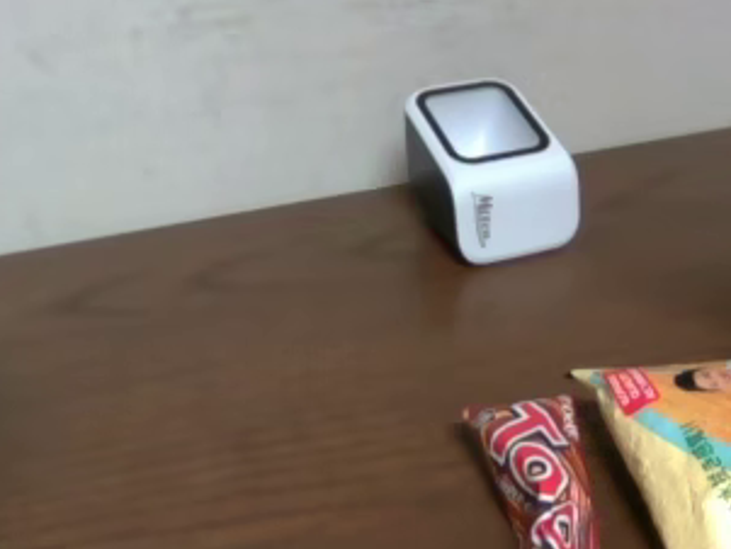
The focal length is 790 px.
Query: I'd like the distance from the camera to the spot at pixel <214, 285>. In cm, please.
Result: I'd estimate 53.0 centimeters.
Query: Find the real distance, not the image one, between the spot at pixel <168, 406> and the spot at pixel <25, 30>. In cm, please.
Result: About 29.2 centimeters apart.
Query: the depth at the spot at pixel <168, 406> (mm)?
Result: That's 415 millimeters.
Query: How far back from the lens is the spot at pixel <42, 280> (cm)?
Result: Maybe 55.7 centimeters.
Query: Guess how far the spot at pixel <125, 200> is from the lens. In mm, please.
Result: Around 606 millimeters.
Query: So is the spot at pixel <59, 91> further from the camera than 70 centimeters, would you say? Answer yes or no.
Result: no
